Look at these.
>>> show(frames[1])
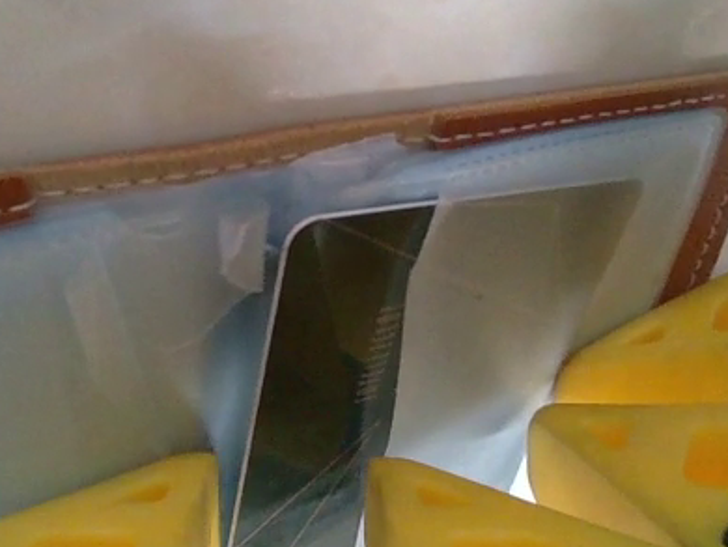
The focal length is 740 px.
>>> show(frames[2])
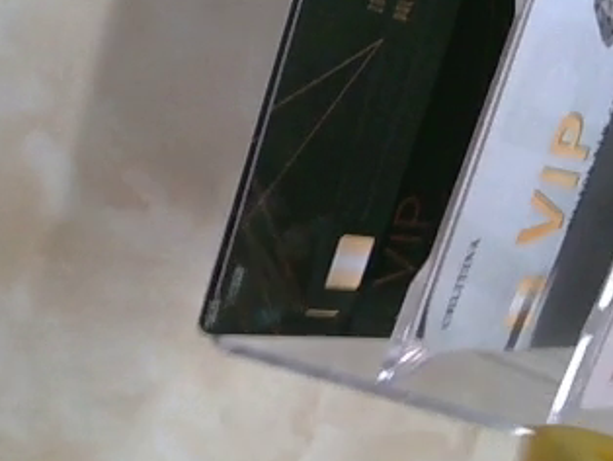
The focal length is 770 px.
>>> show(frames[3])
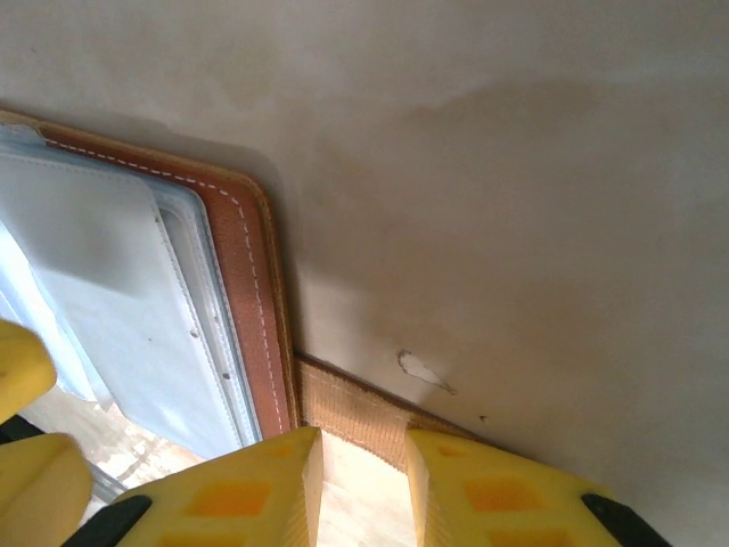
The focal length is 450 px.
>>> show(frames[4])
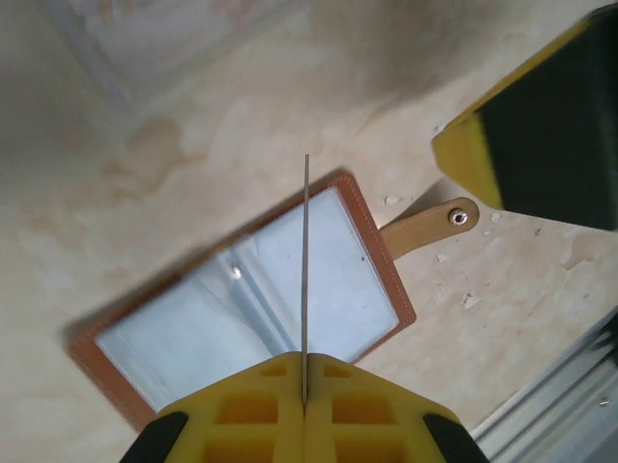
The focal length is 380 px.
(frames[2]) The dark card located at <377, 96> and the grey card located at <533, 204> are 4 cm apart.
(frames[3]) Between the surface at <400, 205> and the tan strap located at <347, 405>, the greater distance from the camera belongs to the tan strap located at <347, 405>.
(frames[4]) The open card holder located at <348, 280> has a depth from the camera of 21 cm.
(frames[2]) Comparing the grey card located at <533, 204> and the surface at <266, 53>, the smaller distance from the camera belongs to the grey card located at <533, 204>.
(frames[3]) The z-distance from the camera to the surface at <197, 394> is 11 cm.
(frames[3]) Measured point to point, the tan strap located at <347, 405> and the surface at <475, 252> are 5 cm apart.
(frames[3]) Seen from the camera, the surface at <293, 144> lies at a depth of 7 cm.
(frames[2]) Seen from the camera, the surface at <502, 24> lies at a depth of 15 cm.
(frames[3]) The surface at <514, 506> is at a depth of 7 cm.
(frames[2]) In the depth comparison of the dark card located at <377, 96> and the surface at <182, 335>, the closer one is the dark card located at <377, 96>.
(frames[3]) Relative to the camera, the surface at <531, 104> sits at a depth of 5 cm.
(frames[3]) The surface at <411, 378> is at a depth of 8 cm.
